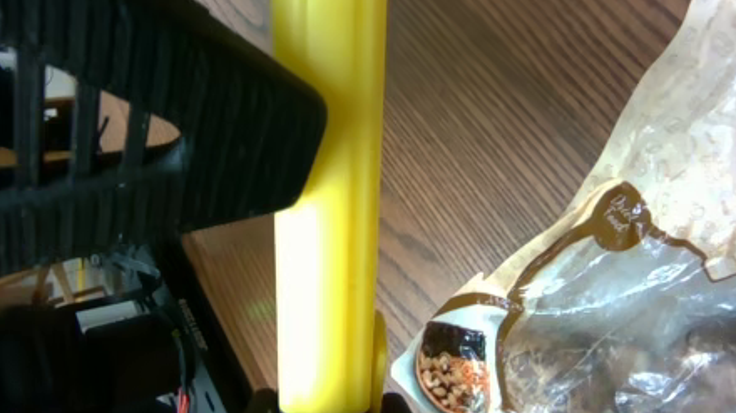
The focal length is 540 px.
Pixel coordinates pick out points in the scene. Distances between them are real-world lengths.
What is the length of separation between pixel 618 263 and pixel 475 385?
76mm

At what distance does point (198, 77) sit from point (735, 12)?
0.162 meters

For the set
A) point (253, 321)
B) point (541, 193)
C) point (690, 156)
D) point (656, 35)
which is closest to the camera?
point (690, 156)

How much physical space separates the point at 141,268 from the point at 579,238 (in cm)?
36.9

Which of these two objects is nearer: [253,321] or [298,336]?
[298,336]

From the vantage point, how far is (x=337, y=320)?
0.072 metres

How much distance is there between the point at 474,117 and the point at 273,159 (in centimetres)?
19.0

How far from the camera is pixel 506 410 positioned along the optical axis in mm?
204

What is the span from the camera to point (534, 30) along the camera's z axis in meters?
0.218

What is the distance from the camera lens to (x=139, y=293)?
0.426 m

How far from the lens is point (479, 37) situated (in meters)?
0.234

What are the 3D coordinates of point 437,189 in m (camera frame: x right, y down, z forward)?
(0.032, -0.008, 0.256)

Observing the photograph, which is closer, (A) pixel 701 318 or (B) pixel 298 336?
(B) pixel 298 336

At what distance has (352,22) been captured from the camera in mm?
63

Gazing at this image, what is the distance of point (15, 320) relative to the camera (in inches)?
12.18

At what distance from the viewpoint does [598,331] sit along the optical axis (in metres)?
0.188

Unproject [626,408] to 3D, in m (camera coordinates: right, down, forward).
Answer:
(0.084, 0.066, 0.179)

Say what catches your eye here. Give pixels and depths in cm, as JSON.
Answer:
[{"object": "yellow tube", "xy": [328, 174], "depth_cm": 6.6}]
